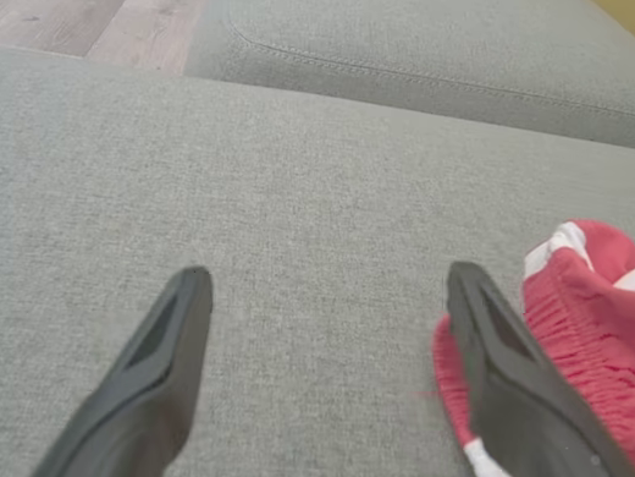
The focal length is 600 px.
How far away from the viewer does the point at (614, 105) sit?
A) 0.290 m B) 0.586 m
B
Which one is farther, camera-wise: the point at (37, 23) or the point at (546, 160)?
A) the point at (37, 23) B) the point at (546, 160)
A
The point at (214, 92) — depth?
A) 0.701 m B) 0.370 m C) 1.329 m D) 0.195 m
B
